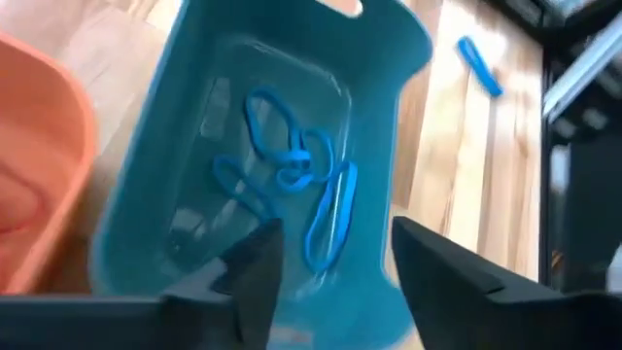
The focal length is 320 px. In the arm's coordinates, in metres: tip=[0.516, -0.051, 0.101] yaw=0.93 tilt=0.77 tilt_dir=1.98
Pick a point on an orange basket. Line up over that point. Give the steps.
Orange basket: at (46, 110)
Spot straight below the gripper: (256, 251)
Offset right in the picture ≈ -0.112 m
Offset up in the picture ≈ 0.057 m
Picture right, in the arm's axes = (cos(yaw), sin(yaw)) = (cos(0.93), sin(0.93)) = (0.598, 0.802)
Picture up, in the arm's axes = (-sin(yaw), cos(yaw)) = (-0.802, 0.598)
Move = offset right × picture right + offset up × picture up = -0.112 × (0.598, 0.802) + 0.057 × (-0.802, 0.598) = (-0.113, -0.056) m
Target = tip + move = (0.516, -0.051) + (-0.113, -0.056) = (0.403, -0.107) m
Distance to move = √((-0.113)² + (-0.056)²) = 0.126 m
Lined up before moving (within 0.02 m)? 0.126 ≥ 0.02, so no
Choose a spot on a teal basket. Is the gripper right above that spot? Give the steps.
Teal basket: at (337, 61)
Spot straight below the gripper: (256, 251)
Offset right in the picture ≈ 0.051 m
Offset up in the picture ≈ 0.147 m
Picture right, in the arm's axes = (cos(yaw), sin(yaw)) = (cos(0.93), sin(0.93)) = (0.598, 0.802)
Picture up, in the arm's axes = (-sin(yaw), cos(yaw)) = (-0.802, 0.598)
Move = offset right × picture right + offset up × picture up = 0.051 × (0.598, 0.802) + 0.147 × (-0.802, 0.598) = (-0.087, 0.129) m
Target = tip + move = (0.516, -0.051) + (-0.087, 0.129) = (0.429, 0.078) m
Distance to move = √((-0.087)² + 0.129²) = 0.156 m
Lined up (within 0.02 m)? 0.156 ≥ 0.02, so no
